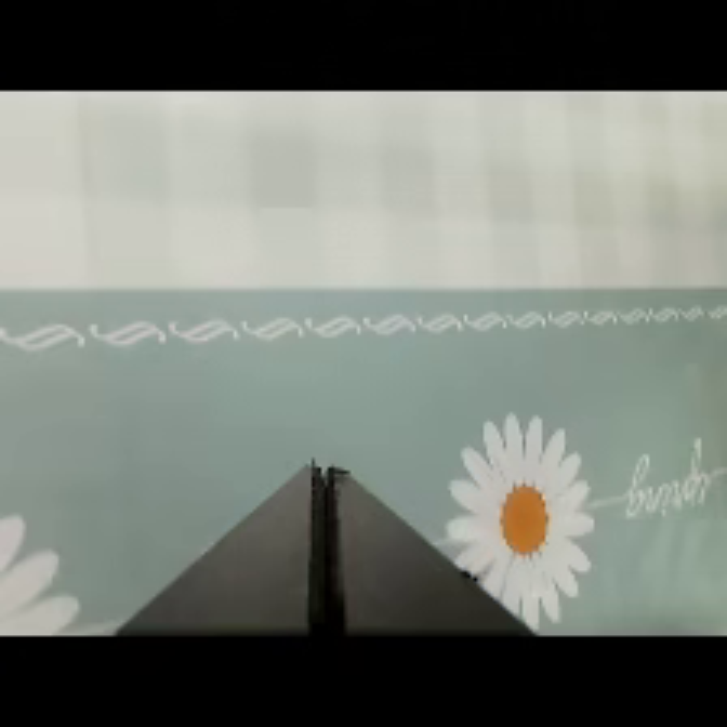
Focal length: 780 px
**Question:** I want to know how far the point at x=485, y=313 is from the point at x=248, y=264. (Unit: mm) Answer in JSON.
**Answer:** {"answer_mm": 151}

**Question:** Which sits further from the lens, the point at x=485, y=313 or the point at x=105, y=248? Answer in JSON.
**Answer:** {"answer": "point at x=485, y=313"}

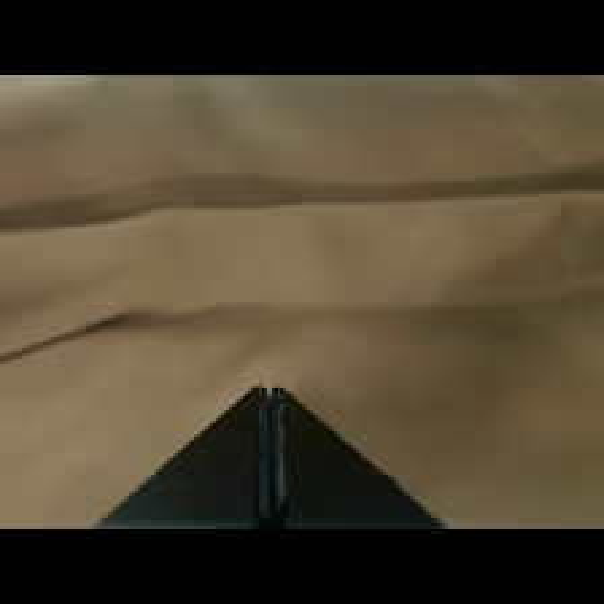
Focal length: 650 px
**Question:** I want to know how far the point at x=155, y=157 is from the point at x=125, y=168. (Unit: mm) Answer in JSON.
**Answer:** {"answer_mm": 12}

